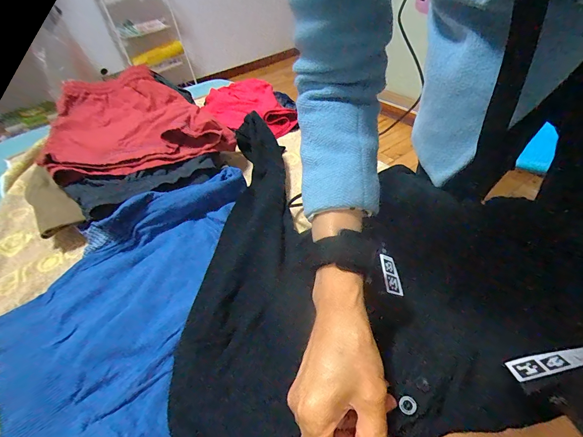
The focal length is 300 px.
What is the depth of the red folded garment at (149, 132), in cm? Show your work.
Opposite edges: (39, 162), (218, 121)
True size ≈ 36.8 cm
Size in the image = √((218 - 39)² + (162 - 121)²) = 184 px
Depth = focal length × true size / size in the image = 300 × 36.8 / 184 = 60.0 cm
